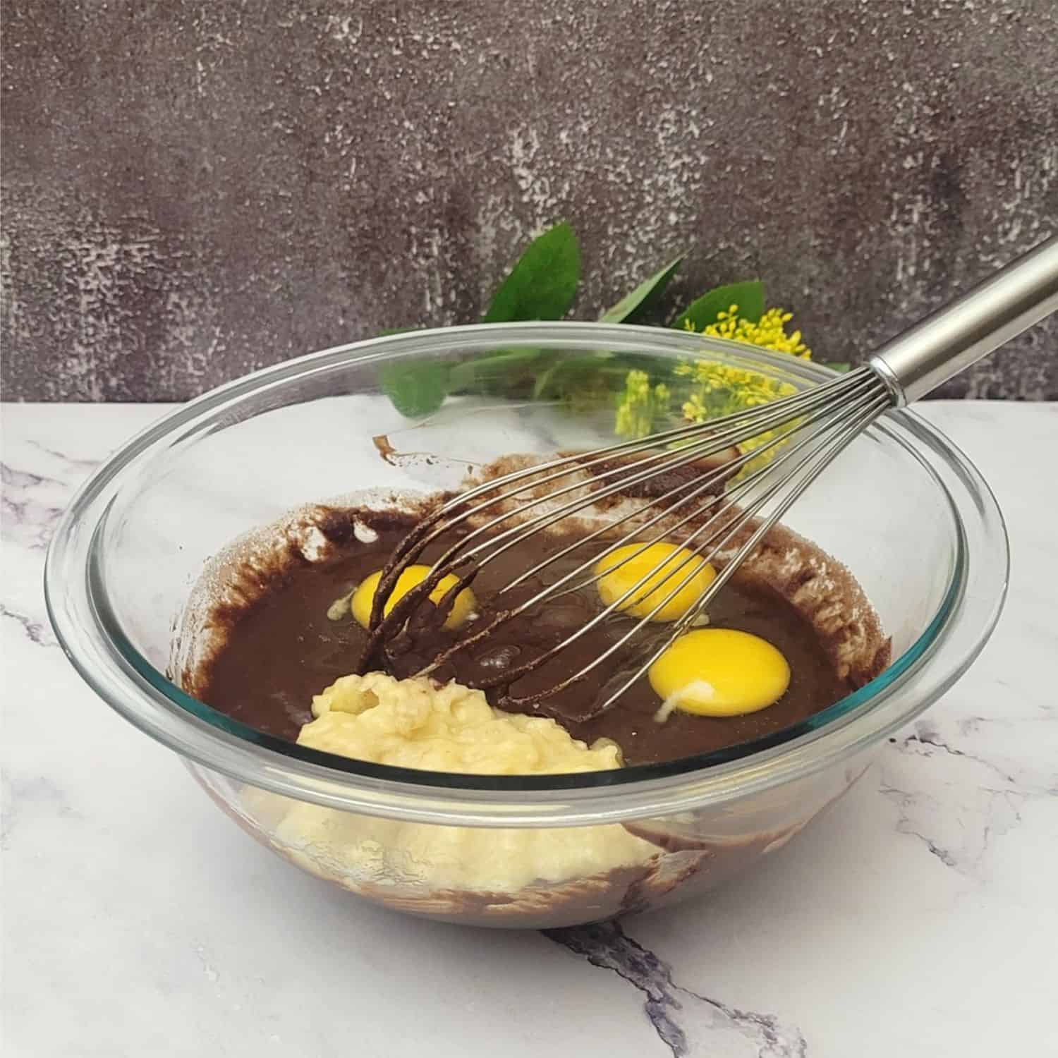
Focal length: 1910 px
<question>Looking at this photo, what's the depth of the yellow flower near 717,383 in centimetres?</question>
<answer>Close to 62.2 cm.</answer>
<question>Looking at this photo, what's the depth of the chocolate batter near 324,647 in centimetres?</question>
<answer>Close to 57.2 cm.</answer>
<question>Looking at this photo, what's the depth of the clear glass bowl rim in centimetres?</question>
<answer>Close to 44.2 cm.</answer>
<question>Looking at this photo, what's the depth of the raw egg near 719,674 in centimetres?</question>
<answer>Close to 54.8 cm.</answer>
<question>Looking at this photo, what's the depth of the mashed banana in centimetres?</question>
<answer>Close to 48.9 cm.</answer>
<question>Looking at this photo, what's the depth of the spot at pixel 22,755 in centimetres?</question>
<answer>Close to 58.3 cm.</answer>
